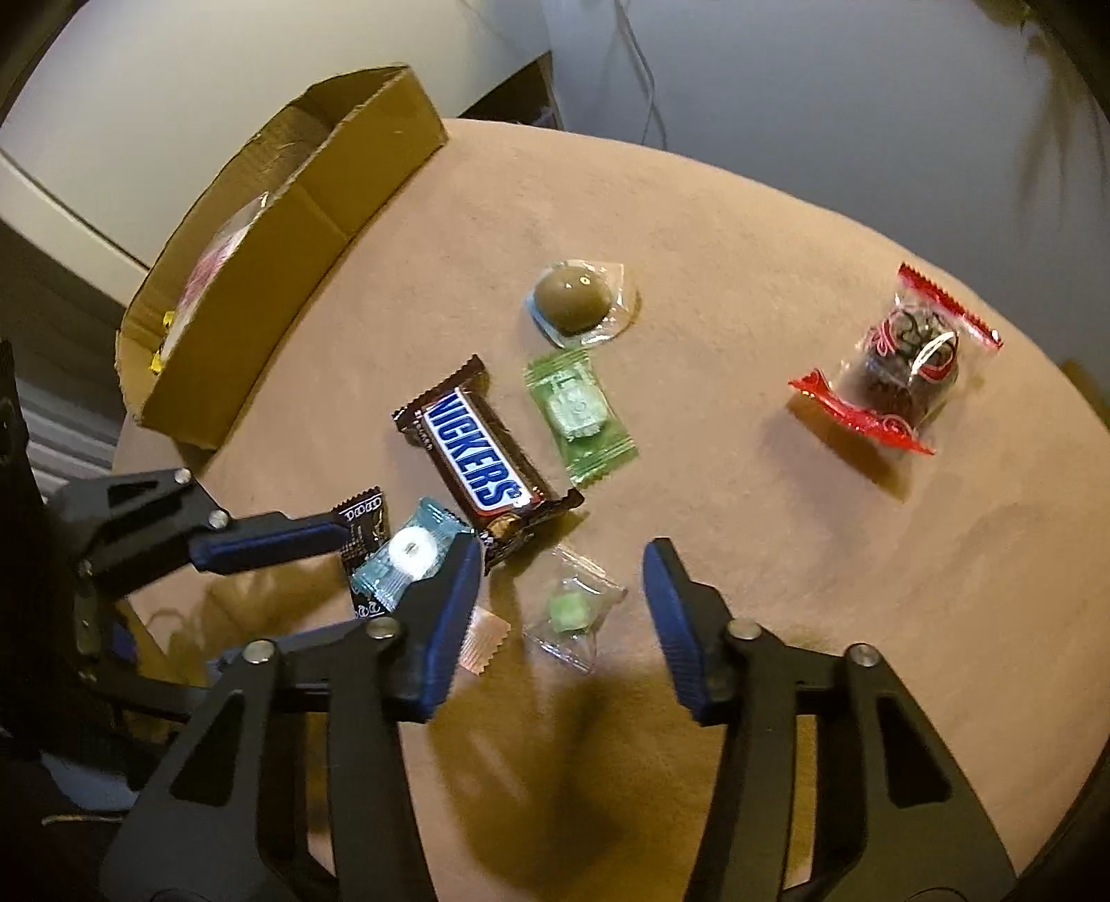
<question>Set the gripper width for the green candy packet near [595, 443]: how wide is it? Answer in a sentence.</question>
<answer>Measured across, the green candy packet near [595, 443] comes to 0.9 inches.</answer>
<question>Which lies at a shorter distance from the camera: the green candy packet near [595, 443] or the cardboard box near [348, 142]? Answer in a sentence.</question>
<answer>Depth-wise, of the green candy packet near [595, 443] and the cardboard box near [348, 142], the nearer is the green candy packet.</answer>
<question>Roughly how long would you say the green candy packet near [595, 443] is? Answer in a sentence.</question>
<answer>Measured along its longest side, the green candy packet near [595, 443] is about 1.9 inches.</answer>
